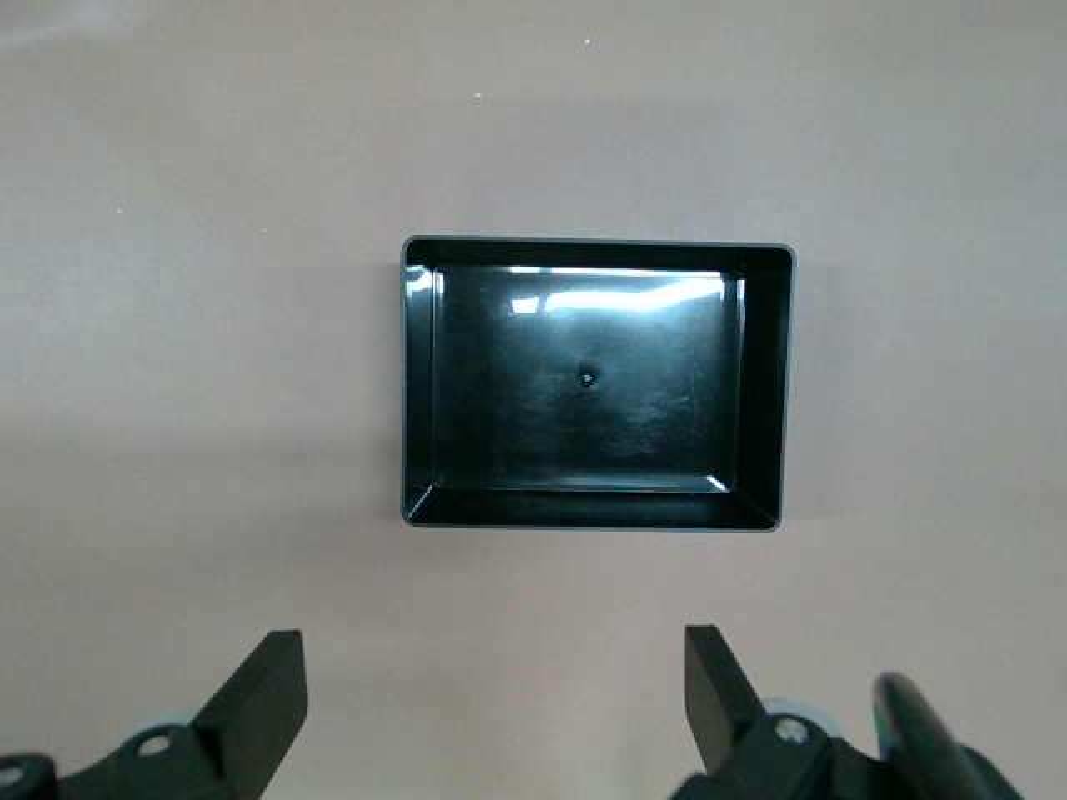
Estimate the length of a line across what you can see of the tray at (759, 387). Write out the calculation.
Real size ≈ 33.4 cm
Edges: (406, 381), (786, 386)
Apparent size = √((786 - 406)² + (386 - 381)²) = 380 px
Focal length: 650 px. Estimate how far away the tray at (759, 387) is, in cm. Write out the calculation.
Depth = focal length × real size / apparent size = 650 × 33.4 / 380 = 57.1 cm
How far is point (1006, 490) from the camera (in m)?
0.640
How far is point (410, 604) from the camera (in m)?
0.653
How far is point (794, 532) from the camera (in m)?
0.647
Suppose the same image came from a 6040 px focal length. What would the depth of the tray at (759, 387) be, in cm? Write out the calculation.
Depth = focal length × real size / apparent size = 6040 × 33.4 / 380 = 530.9 cm
